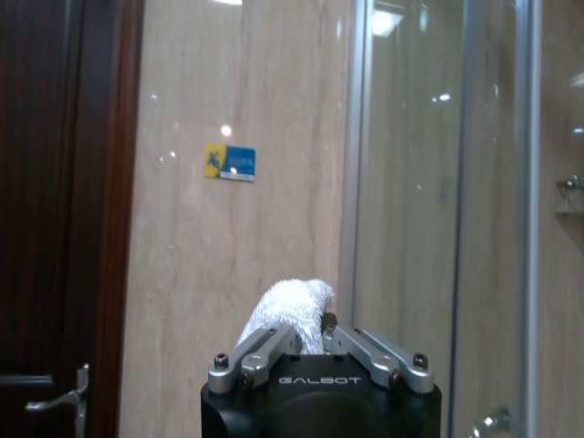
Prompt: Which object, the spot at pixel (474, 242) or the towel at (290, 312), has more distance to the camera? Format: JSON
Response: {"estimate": "spot at pixel (474, 242)"}

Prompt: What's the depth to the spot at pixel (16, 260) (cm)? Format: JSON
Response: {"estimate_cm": 73.8}

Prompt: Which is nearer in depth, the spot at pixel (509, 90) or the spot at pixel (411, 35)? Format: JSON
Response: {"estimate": "spot at pixel (509, 90)"}

